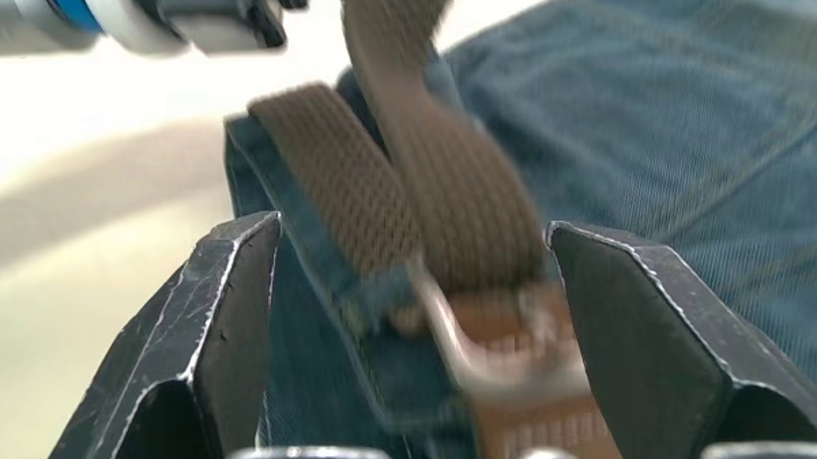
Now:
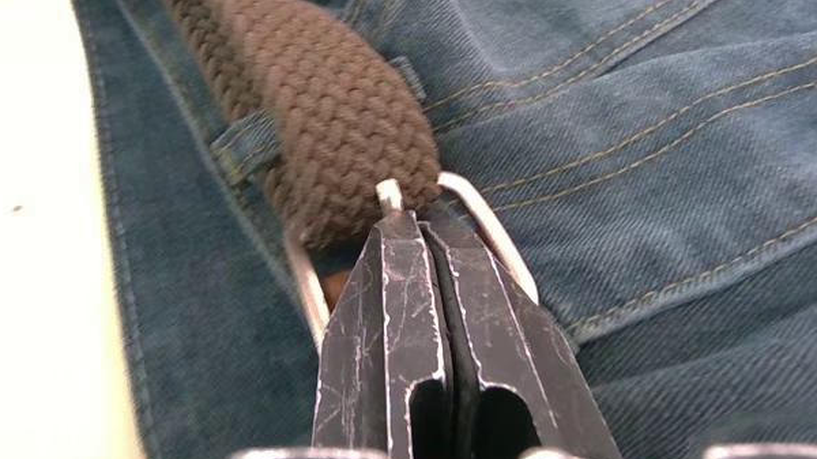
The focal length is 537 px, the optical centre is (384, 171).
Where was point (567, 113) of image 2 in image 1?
hidden
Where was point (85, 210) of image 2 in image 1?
hidden
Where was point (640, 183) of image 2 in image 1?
hidden
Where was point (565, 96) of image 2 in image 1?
hidden
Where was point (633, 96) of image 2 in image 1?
hidden
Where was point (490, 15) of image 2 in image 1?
[539, 209]
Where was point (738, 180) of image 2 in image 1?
hidden
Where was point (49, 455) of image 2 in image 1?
out of view
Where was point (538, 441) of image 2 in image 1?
on the gripper
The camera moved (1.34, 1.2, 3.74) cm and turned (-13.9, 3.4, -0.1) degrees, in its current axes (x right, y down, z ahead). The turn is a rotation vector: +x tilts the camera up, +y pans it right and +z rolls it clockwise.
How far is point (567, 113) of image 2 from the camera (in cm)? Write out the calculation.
Match in image 1: hidden, so can't triangulate
Depth by eye: about 12.9 cm
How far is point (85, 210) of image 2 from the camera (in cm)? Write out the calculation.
Match in image 1: hidden, so can't triangulate
Depth by eye: about 14.3 cm
